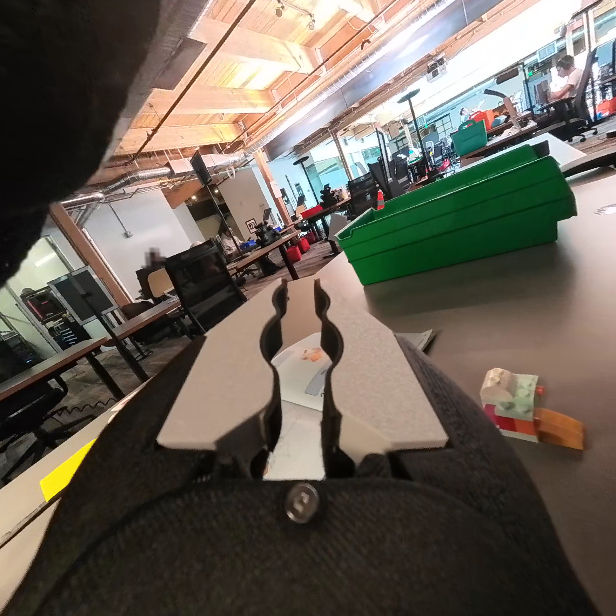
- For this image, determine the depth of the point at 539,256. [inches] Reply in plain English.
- From the viewpoint of this photo, the point at 539,256 is 13.2 inches away.
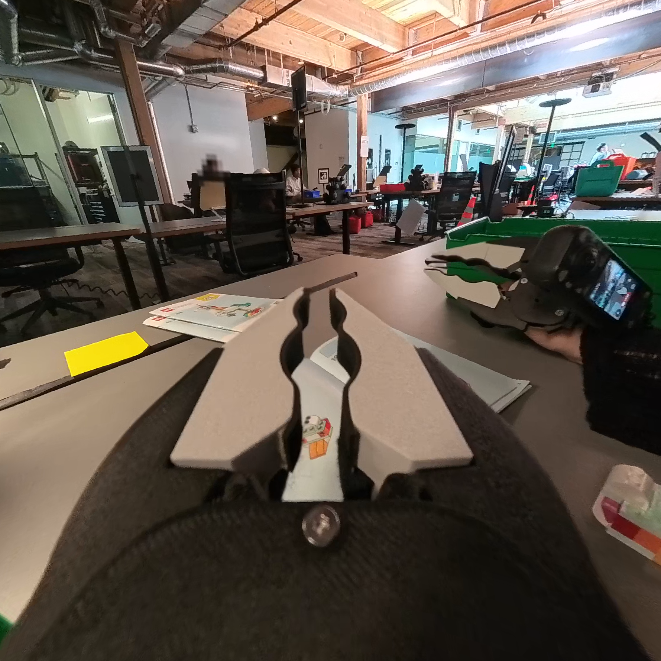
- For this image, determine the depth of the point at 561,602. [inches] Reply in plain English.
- From the viewpoint of this photo, the point at 561,602 is 1.8 inches away.
